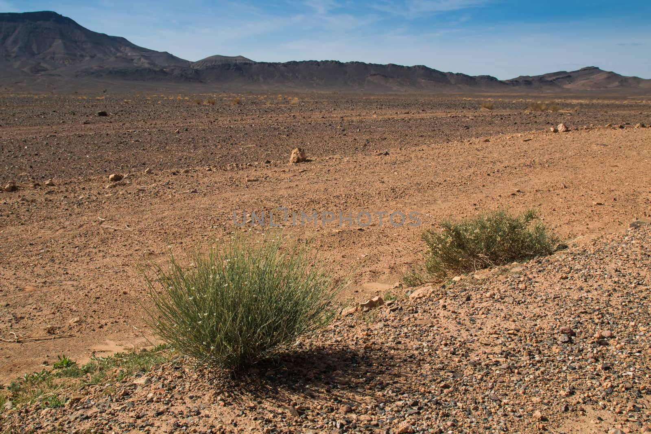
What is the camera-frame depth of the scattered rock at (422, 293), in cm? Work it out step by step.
Edges: (409, 297), (433, 288)
Real span across the line of sight: about 23.9 cm
Apparent span = sqrt((433 - 409)^2 + (297 - 288)^2) = 26 px
Focal length: about 510 px
Depth = focal length * real span / apparent span = 510 * 23.9 / 26 = 468.8 cm
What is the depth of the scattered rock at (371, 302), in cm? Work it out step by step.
Edges: (359, 307), (382, 299)
Real span across the line of sight: about 23.4 cm
Apparent span = sqrt((382 - 359)^2 + (307 - 299)^2) = 24 px
Depth = focal length * real span / apparent span = 510 * 23.4 / 24 = 497.2 cm
